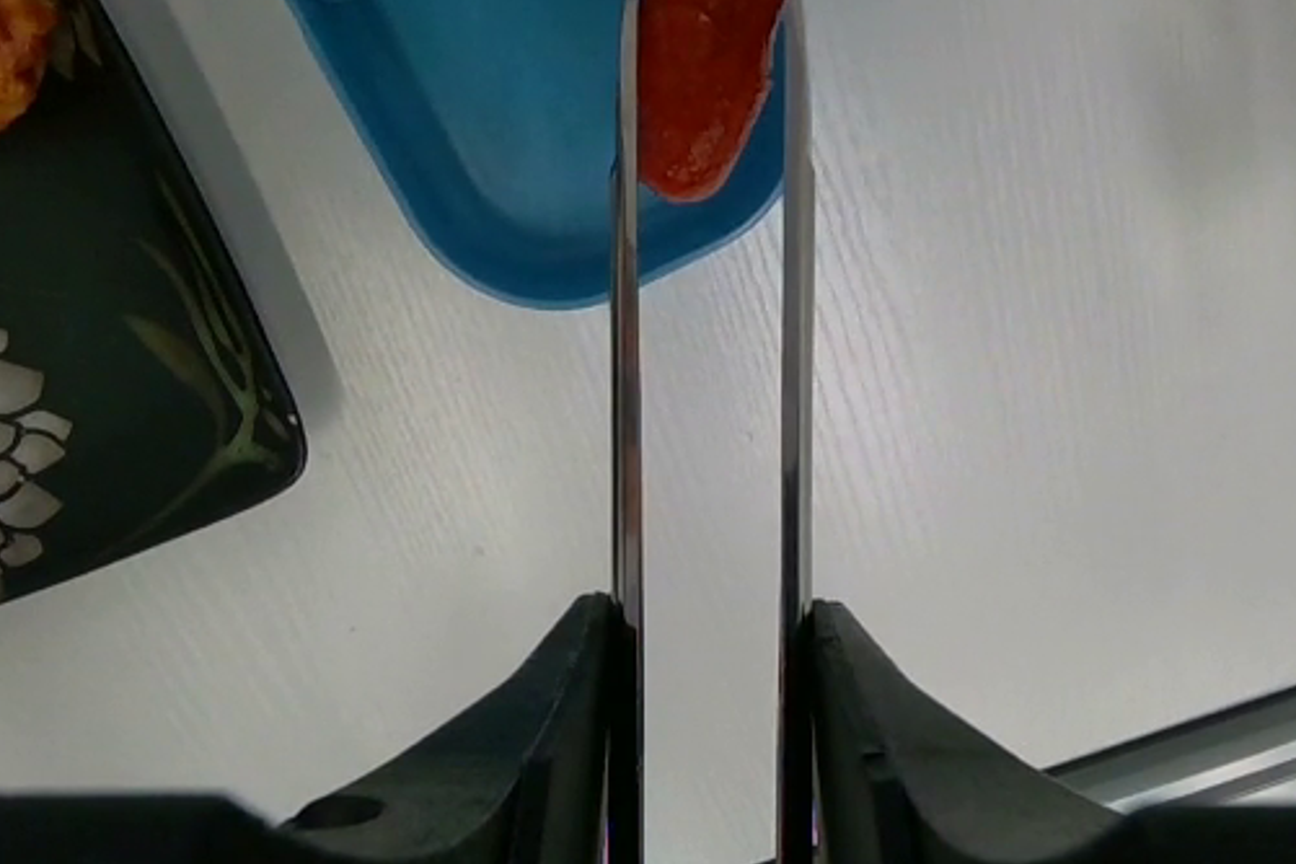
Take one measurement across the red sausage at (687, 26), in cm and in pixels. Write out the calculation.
Actual span ≈ 2.2 cm
Opposite edges: (639, 25), (774, 30)
Apparent span = sqrt((774 - 639)^2 + (30 - 25)^2) = 135 px
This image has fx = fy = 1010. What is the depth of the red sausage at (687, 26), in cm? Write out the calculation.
Distance = focal length * actual span / apparent span = 1010 * 2.2 / 135 = 16.5 cm
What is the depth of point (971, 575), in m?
0.345
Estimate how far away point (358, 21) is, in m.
0.249
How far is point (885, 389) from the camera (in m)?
0.316
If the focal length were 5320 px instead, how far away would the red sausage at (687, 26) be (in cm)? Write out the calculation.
Distance = focal length * actual span / apparent span = 5320 * 2.2 / 135 = 86.7 cm
